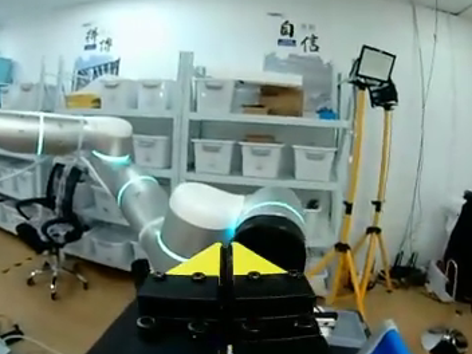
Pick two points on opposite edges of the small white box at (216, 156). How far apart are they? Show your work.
True size ≈ 25.6 cm
Endpoints: (195, 156), (232, 156)
Size in pixels = 232 - 195 = 37 px
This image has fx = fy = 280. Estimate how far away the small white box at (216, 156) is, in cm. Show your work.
Distance from the camera = focal length * true size / size in pixels = 280 * 25.6 / 37 = 193.7 cm
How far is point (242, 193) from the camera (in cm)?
230.7
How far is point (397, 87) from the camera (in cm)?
217.3
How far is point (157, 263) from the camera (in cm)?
40.1
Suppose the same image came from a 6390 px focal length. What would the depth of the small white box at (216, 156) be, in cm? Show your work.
Distance from the camera = focal length * true size / size in pixels = 6390 * 25.6 / 37 = 4421.2 cm
